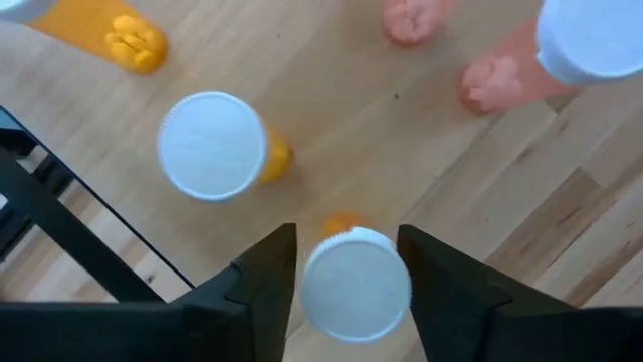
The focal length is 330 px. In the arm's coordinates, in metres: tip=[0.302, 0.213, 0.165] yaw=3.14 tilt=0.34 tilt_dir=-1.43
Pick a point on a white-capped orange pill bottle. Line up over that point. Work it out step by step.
White-capped orange pill bottle: at (357, 285)
Where the gripper would land: (353, 240)
Gap right in the picture ~ 0.000 m
Gap up in the picture ~ -0.005 m
Picture right, in the arm's axes = (cos(yaw), sin(yaw)) = (cos(3.14), sin(3.14)) = (-1.000, 0.002)
Picture up, in the arm's axes = (-sin(yaw), cos(yaw)) = (-0.002, -1.000)
Move = gap right * picture right + gap up * picture up = 0.000 * (-1.000, 0.002) + (-0.005) * (-0.002, -1.000) = (0.000, 0.005) m
New position = tip + move = (0.302, 0.213) + (0.000, 0.005) = (0.302, 0.218) m
Length of the move = sqrt(0.000**2 + 0.005**2) = 0.005 m
Already lined up (within 0.02 m)? 0.005 < 0.02, so yes
